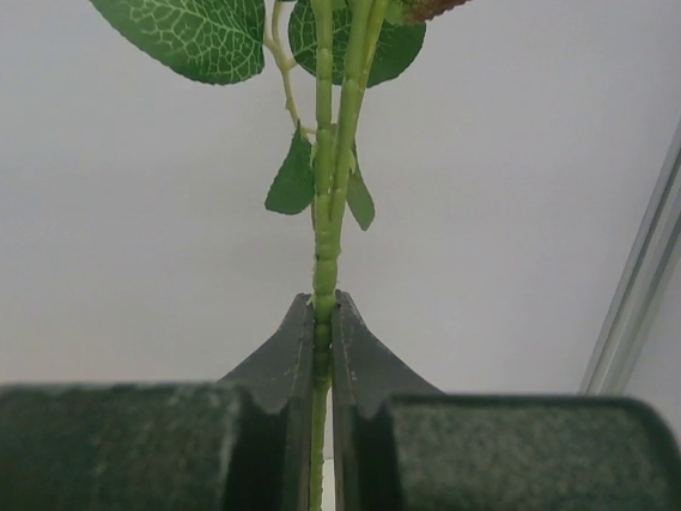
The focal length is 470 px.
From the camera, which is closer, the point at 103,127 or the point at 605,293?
the point at 103,127

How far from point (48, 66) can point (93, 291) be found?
0.223 m

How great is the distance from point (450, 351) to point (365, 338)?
18.39 inches

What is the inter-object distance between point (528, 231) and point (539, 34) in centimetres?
18.5

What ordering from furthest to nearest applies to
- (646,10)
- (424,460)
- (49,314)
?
(49,314), (646,10), (424,460)

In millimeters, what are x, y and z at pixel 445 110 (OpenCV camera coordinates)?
(94, -131, 420)

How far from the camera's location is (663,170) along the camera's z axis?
45.7 cm

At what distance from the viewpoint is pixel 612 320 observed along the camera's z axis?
53.3cm

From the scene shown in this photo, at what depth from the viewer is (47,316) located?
0.498m

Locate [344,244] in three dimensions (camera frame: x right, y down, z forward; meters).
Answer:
(0.003, -0.012, 0.473)

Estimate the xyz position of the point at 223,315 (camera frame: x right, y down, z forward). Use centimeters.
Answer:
(-12.8, 6.4, 50.8)

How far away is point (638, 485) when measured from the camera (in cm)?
3.0

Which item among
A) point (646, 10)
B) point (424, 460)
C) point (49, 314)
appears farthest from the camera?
point (49, 314)

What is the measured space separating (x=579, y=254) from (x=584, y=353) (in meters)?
0.140

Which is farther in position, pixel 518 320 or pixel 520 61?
pixel 518 320

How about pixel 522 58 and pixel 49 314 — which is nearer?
pixel 522 58

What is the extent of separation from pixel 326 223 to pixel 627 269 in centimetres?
49.3

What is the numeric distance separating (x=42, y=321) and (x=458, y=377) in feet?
1.571

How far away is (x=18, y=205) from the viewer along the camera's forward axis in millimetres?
435

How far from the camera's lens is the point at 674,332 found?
0.477 metres

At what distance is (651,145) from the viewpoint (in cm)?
44.7

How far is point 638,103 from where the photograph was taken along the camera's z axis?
0.428 metres

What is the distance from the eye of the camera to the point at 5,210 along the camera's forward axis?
1.433 feet
